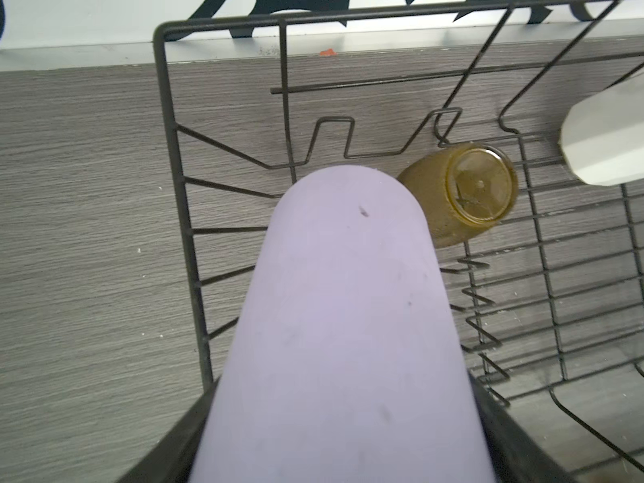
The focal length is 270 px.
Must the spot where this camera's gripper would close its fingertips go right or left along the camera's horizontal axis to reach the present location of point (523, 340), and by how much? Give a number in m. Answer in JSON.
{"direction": "right", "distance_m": 0.200}

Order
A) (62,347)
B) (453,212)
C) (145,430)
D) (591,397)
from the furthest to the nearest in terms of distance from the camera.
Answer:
1. (591,397)
2. (62,347)
3. (453,212)
4. (145,430)

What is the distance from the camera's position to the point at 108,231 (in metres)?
0.250

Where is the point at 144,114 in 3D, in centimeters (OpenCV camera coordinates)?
(-16.0, -10.9, 25.4)

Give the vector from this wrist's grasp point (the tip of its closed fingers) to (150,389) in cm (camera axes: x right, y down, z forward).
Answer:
(-15.3, 7.1, 15.4)

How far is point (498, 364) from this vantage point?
0.861 feet

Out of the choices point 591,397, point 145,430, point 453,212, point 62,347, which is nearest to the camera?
point 145,430

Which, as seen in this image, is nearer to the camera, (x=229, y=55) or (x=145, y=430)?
(x=145, y=430)

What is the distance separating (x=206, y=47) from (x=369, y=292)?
30.7 centimetres

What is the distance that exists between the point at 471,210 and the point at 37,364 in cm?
35.7

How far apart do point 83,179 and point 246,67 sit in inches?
6.77

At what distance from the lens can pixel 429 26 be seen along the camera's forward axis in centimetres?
27.9

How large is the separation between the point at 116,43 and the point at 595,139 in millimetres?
451

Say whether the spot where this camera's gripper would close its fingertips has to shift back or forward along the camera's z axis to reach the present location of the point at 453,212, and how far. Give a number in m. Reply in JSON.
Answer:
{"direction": "forward", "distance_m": 0.068}

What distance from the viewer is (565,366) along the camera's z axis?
26.4 cm

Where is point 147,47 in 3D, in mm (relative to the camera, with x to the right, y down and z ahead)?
(-169, -177, 269)

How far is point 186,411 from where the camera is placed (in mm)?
89

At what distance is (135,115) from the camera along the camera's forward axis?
254 millimetres

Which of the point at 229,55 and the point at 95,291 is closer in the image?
the point at 95,291

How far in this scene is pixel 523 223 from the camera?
26.7 centimetres

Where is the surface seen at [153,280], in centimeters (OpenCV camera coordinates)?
(-14.7, 3.1, 25.1)

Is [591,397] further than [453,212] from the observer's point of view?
Yes

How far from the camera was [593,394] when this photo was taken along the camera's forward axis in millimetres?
270

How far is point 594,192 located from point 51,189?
534 millimetres

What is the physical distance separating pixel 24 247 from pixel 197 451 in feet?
0.906

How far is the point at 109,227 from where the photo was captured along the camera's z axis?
0.821 feet

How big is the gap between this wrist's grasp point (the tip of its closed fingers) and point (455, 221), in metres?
0.123
